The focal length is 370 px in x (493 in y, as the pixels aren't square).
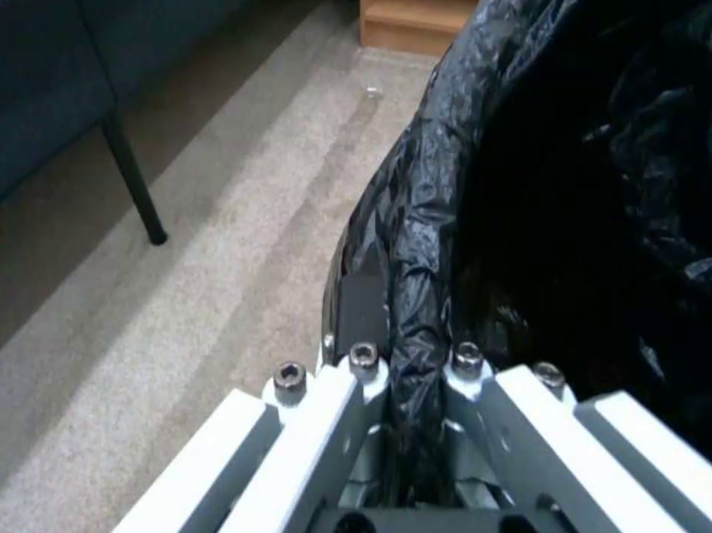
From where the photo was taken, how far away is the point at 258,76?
0.947 metres

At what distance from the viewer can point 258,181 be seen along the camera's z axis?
2.317ft

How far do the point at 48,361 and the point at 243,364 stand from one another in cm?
26.9

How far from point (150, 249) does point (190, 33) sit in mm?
273

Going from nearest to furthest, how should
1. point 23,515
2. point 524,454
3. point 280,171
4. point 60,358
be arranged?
point 524,454 < point 23,515 < point 60,358 < point 280,171

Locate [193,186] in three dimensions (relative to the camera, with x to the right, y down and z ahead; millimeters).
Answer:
(-312, -116, 704)

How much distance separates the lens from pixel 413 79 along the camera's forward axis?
91.6cm

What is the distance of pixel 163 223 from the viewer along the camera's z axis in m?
0.646

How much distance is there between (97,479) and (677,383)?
529 millimetres

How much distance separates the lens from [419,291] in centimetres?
9.5

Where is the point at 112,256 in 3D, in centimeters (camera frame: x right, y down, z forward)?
(-40.0, -1.3, 60.2)

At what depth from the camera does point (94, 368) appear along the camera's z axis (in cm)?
48.8

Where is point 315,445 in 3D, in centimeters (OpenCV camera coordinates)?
(-0.8, 2.5, 6.9)

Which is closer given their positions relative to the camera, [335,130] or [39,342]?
[39,342]

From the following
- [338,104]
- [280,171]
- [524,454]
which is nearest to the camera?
[524,454]

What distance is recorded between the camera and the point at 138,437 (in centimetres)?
43.5

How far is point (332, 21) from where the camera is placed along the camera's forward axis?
1137 mm

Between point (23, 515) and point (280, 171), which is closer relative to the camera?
point (23, 515)

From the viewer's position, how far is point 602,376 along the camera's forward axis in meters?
0.218

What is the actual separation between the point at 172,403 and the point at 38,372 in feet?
0.643

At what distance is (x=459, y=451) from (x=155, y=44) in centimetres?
60.3

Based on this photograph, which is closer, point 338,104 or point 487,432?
point 487,432
